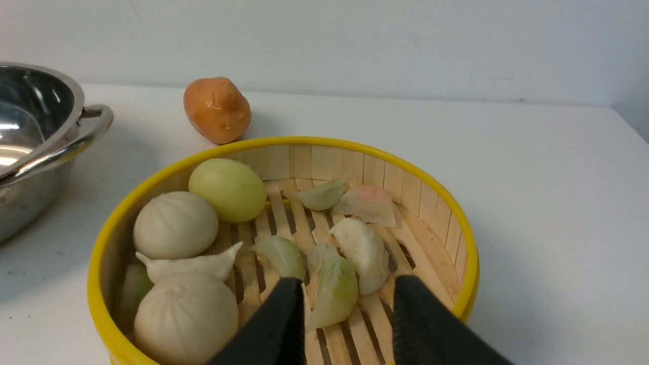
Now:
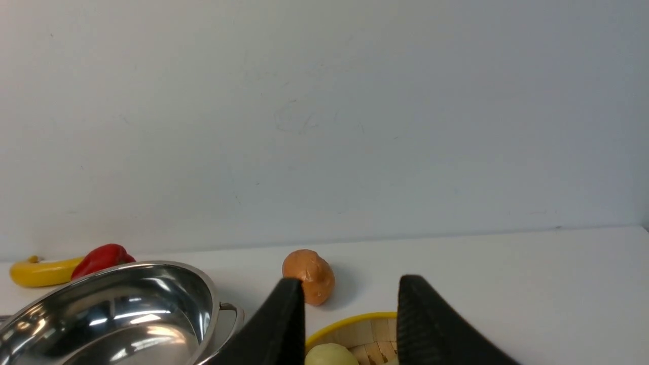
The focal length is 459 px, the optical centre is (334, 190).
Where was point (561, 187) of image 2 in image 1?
[538, 48]
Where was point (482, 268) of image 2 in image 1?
[432, 130]
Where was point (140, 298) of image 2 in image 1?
out of view
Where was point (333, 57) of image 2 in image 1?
out of view
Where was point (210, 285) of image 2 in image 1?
[76, 90]
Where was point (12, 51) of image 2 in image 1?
out of view
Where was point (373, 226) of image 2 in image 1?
[310, 74]
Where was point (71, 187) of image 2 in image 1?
out of view
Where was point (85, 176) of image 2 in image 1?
out of view
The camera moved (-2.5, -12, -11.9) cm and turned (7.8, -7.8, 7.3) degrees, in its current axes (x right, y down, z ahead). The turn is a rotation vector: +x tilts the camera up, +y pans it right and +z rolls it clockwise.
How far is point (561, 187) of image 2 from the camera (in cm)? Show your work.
Match in image 1: (538, 48)
Lens distortion: small
Corrected for the turn = (538, 48) rotated by (-7.8, 7.8, -7.3) degrees = (592, 77)
Parallax in y = 77 - 187 = -110 px
Pixels from centre = 77 - 190 = -113 px
Depth = (focal length × move down - pixels from centre × move ahead) / parallax = (459 × (-12) - (-113) × (-11.9)) / (-110) = (-5508 - 1344.7) / (-110) = -6852.7 / (-110) = 62.3 cm
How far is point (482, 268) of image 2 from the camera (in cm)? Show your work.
Match in image 1: (432, 130)
Lens distortion: small
Corrected for the turn = (432, 130) rotated by (-7.8, 7.8, -7.3) degrees = (493, 175)
Parallax in y = 175 - 268 = -93 px
Pixels from centre = 175 - 190 = -15 px
Depth = (focal length × move down - pixels from centre × move ahead) / parallax = (459 × (-12) - (-15) × (-11.9)) / (-93) = (-5508 - 178.5) / (-93) = -5686.5 / (-93) = 61.1 cm
